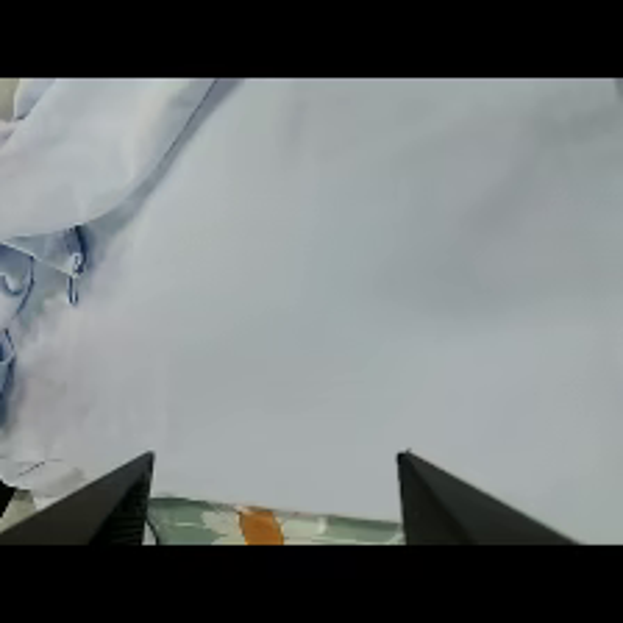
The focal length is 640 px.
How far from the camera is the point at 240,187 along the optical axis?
32.2cm

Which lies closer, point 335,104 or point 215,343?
point 335,104

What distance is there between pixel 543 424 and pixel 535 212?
7.6cm

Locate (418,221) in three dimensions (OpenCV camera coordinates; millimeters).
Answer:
(58, -49, 252)

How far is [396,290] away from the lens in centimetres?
26.8

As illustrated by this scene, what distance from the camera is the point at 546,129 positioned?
20.8 cm

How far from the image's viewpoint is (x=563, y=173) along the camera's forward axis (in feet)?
0.68

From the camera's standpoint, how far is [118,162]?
1.275ft

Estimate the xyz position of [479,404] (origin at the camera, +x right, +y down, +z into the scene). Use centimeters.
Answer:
(8.2, 2.3, 25.0)

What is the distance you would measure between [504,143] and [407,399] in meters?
0.11

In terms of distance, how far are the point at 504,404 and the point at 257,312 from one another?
140 mm

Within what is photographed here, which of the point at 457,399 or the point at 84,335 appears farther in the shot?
the point at 84,335

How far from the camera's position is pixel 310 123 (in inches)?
11.01

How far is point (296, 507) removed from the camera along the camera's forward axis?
0.35 meters

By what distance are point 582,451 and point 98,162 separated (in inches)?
12.57

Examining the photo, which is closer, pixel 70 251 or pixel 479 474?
pixel 479 474

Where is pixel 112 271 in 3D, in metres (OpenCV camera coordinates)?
(-0.107, -0.051, 0.432)

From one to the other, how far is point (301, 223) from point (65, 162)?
7.96 inches

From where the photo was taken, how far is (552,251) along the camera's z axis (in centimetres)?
21.6

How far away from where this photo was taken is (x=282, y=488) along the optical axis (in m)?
0.35

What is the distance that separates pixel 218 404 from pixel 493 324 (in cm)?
18.5
